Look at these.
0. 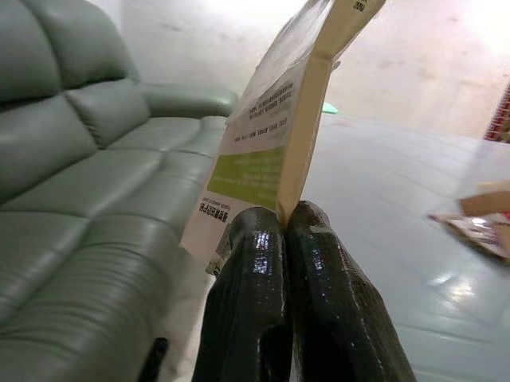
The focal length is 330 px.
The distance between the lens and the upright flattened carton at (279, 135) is 103 millimetres.
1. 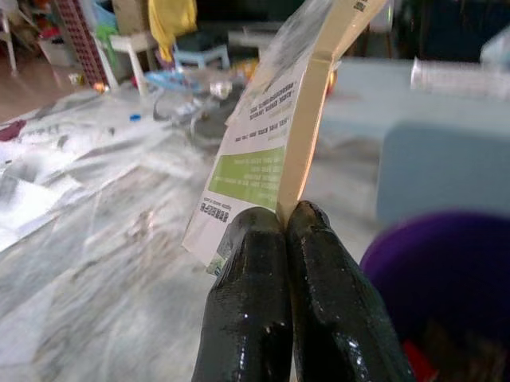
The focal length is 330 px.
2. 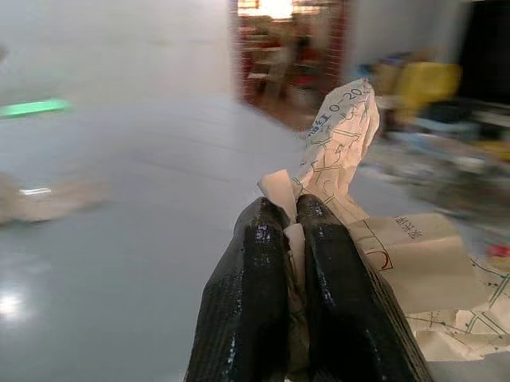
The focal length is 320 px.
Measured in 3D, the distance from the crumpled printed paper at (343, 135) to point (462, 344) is 71 millimetres.
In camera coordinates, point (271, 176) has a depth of 93 millimetres.
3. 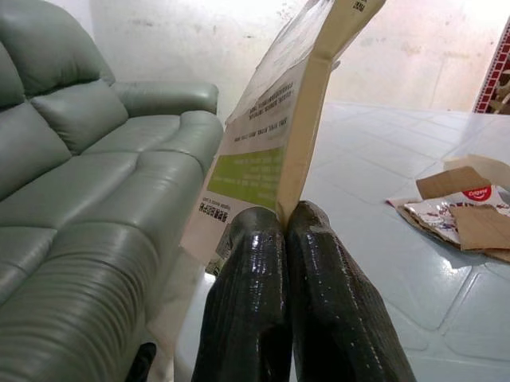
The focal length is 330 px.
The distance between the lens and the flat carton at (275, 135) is 109 millimetres.
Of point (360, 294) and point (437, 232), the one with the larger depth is point (437, 232).
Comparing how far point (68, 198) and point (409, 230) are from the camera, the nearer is point (409, 230).
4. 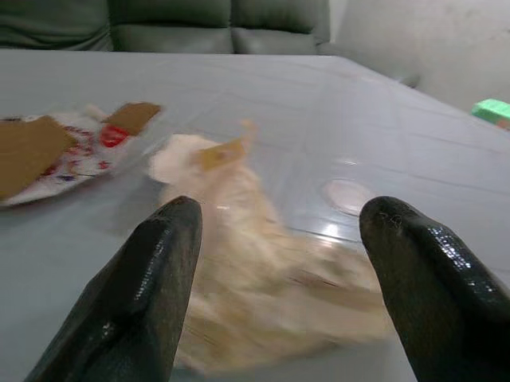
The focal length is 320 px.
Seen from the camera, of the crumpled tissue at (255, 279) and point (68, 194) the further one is point (68, 194).
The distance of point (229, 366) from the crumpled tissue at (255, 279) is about 34 millimetres.
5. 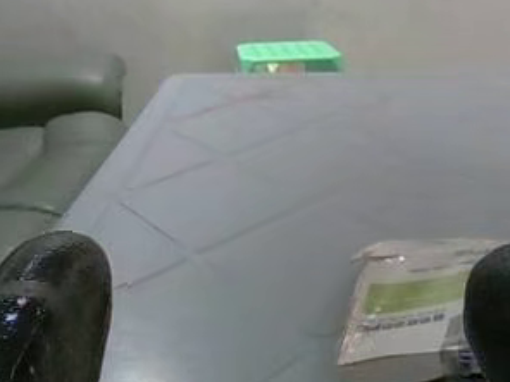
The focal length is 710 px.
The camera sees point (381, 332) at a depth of 293 millimetres.
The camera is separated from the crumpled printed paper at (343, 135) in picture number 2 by 115 millimetres.
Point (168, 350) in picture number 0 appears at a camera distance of 957 millimetres.
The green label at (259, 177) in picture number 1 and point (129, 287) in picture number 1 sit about 1015 millimetres from each other.
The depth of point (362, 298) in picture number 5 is 319 millimetres.
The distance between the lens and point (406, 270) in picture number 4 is 75 millimetres.
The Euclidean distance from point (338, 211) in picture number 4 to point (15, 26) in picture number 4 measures 1152 millimetres.
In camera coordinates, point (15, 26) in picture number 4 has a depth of 946 millimetres.
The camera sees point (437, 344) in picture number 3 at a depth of 203 millimetres.
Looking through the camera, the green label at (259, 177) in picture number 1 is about 119 millimetres away.
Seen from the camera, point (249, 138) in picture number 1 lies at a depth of 150 millimetres.
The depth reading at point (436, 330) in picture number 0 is 235 millimetres.
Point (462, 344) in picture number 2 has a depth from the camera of 84 millimetres.
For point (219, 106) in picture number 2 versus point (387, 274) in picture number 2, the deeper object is point (219, 106) in picture number 2.
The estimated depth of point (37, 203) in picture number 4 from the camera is 169 millimetres.
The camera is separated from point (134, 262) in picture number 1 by 1077 millimetres.
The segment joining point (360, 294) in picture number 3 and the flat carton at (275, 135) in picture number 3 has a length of 61 millimetres.
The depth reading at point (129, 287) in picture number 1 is 1001 millimetres.
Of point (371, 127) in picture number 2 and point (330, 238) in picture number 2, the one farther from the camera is point (371, 127) in picture number 2.
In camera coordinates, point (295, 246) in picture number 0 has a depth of 74 millimetres.
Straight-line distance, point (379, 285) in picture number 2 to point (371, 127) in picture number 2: 76 millimetres.
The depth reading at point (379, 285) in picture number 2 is 62 millimetres.
